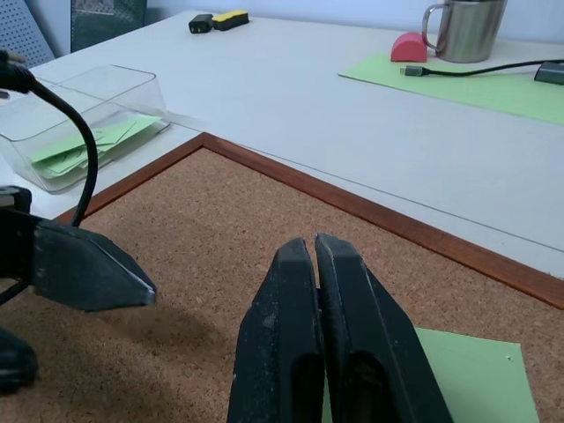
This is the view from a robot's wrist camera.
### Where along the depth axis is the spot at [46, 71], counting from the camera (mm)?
587 mm or so.

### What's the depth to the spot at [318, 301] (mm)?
I'd say 75 mm.

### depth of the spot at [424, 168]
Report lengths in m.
The depth is 0.284 m.

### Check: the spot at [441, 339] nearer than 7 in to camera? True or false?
true

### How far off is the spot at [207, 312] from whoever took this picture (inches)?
Somewhere near 7.5 in.

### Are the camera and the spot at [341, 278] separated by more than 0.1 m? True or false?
false

